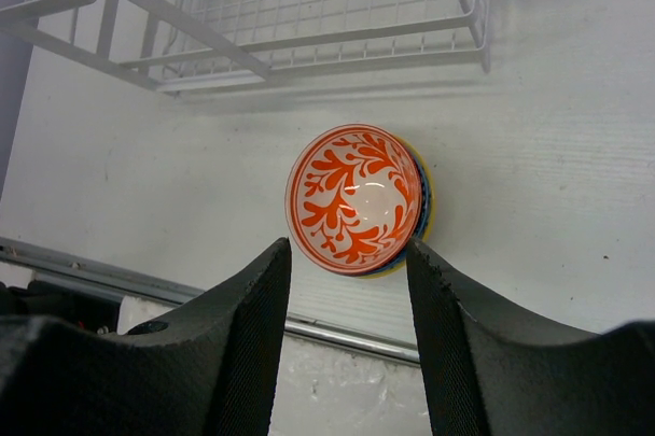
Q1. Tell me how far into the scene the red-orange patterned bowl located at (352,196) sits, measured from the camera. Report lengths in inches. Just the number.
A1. 14.5

